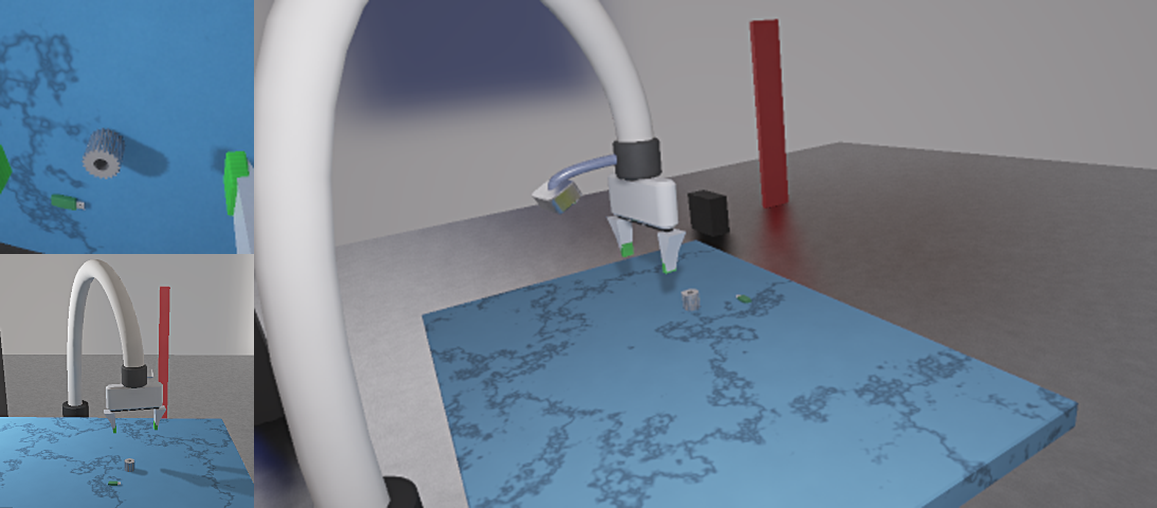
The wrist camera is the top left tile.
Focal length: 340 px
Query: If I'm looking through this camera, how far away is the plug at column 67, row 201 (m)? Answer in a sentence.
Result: The plug at column 67, row 201 lies at roughly 0.274 m from the camera.
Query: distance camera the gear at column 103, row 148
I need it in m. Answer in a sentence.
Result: Measured from the camera, the gear at column 103, row 148 is 0.213 m away.
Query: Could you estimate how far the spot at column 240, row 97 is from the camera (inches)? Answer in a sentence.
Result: The spot at column 240, row 97 has a depth from the camera of 8.0 in.
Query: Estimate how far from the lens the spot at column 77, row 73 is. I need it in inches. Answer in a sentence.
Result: In this image, the depth of the spot at column 77, row 73 is roughly 8.3 in.
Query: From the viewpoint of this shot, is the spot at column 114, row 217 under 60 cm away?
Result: yes
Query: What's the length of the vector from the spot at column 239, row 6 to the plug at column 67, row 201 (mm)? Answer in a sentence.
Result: Measured in 3D, the distance from the spot at column 239, row 6 to the plug at column 67, row 201 is 200 mm.
